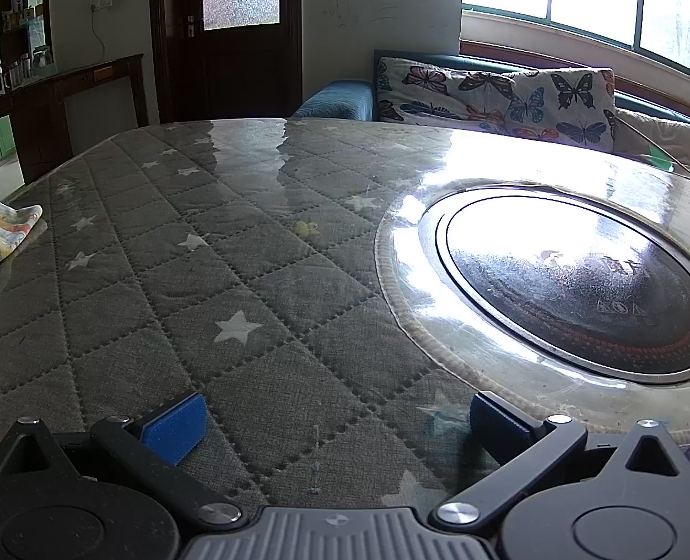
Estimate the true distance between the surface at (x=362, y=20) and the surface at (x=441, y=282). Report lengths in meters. 1.985
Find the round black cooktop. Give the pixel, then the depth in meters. (x=580, y=288), 0.245 m
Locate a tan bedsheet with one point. can't see any tan bedsheet
